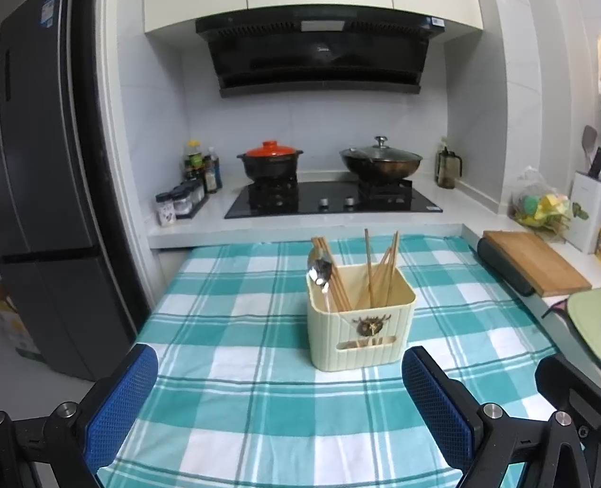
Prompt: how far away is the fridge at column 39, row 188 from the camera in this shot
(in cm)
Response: 71.2 centimetres

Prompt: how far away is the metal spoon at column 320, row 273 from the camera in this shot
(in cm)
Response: 48.1 centimetres

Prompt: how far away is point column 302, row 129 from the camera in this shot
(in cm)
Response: 128.3 centimetres

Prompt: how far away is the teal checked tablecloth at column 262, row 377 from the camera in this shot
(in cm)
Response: 43.4 centimetres

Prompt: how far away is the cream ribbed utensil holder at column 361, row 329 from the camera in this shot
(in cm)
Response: 40.3 centimetres

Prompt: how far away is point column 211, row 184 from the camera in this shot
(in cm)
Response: 125.0 centimetres

